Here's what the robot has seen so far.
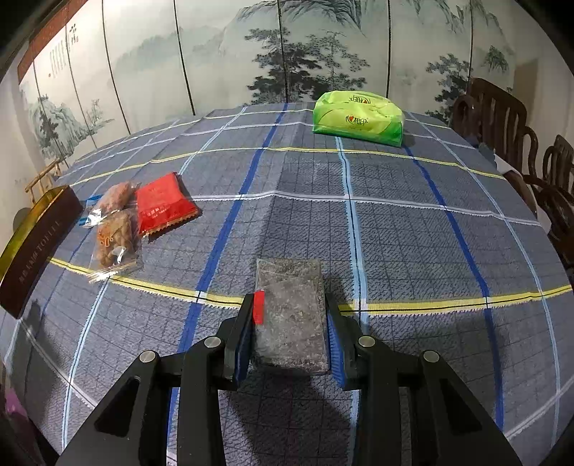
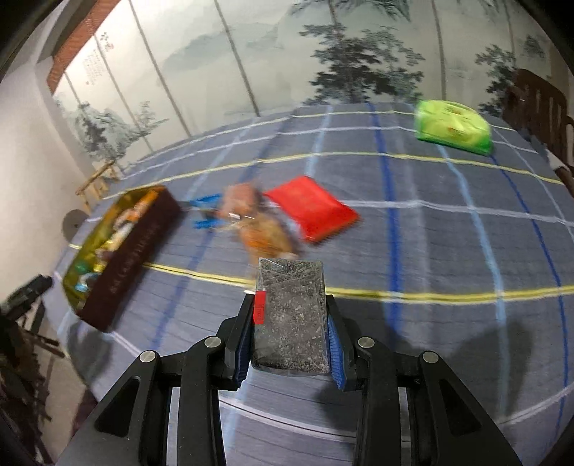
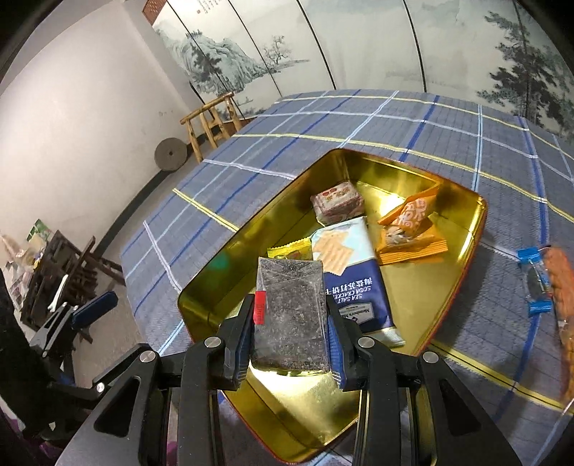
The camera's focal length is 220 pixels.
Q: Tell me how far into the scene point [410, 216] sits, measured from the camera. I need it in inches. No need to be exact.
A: 6
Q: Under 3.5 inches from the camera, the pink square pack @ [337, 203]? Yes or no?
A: No.
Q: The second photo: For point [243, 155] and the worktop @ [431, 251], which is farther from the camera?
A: point [243, 155]
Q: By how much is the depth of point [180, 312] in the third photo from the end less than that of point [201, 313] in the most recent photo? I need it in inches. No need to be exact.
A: 3
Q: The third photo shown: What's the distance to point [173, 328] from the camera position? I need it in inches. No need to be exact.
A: 9
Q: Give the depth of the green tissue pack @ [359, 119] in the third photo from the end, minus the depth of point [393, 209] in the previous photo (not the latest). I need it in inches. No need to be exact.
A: 2
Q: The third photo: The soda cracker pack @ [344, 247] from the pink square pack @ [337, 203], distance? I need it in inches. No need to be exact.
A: 2
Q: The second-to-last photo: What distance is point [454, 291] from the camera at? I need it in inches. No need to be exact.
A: 5
